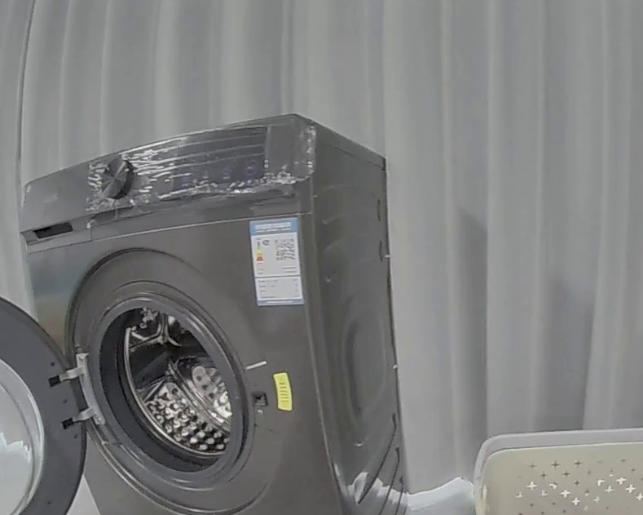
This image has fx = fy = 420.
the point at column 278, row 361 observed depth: 606 mm.
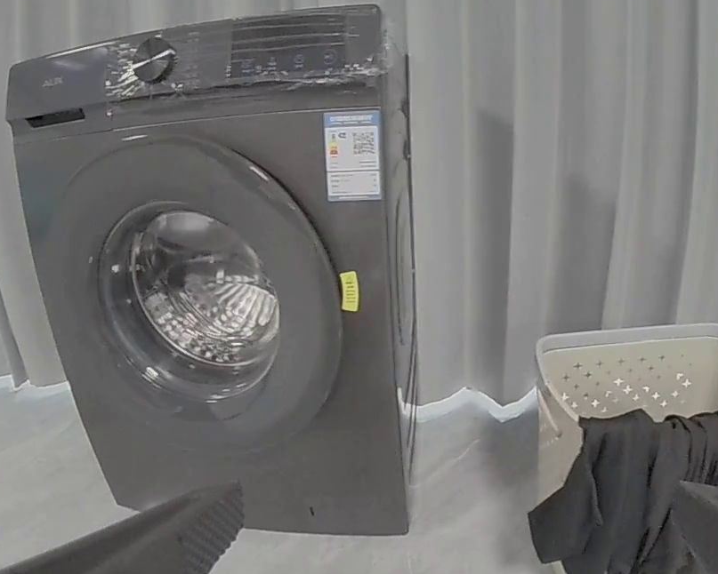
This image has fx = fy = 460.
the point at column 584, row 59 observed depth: 840 mm.
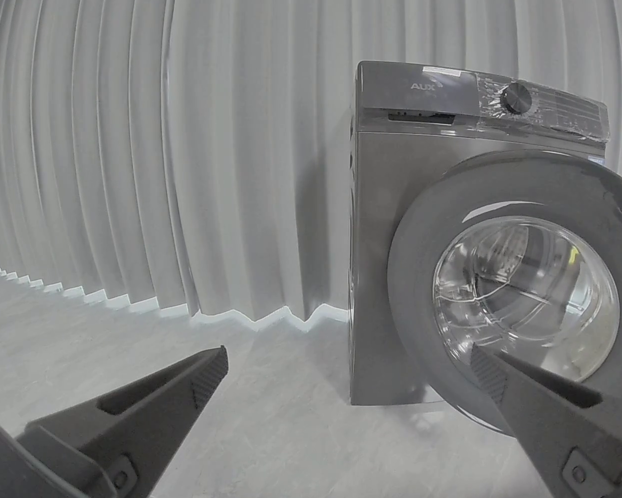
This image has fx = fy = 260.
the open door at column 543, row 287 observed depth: 490 mm.
